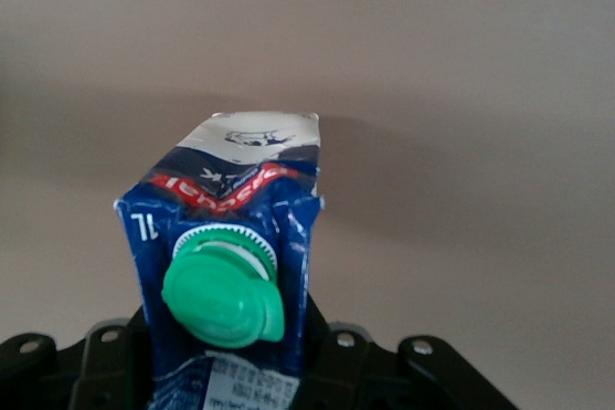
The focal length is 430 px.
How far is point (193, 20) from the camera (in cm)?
35.9
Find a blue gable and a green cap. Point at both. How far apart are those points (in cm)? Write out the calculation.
Blue gable: at (229, 195), depth ≈ 12.7 cm
Green cap: at (222, 300), depth ≈ 11.0 cm
Gap in the image plane ≈ 2.5 cm
Depth gap = 12.7 - 11.0 = 1.7 cm
Total distance = √(gap in the image plane² + depth gap²) = √(2.5² + 1.7²) = 3.0 cm
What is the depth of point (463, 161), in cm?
39.2
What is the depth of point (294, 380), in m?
0.116
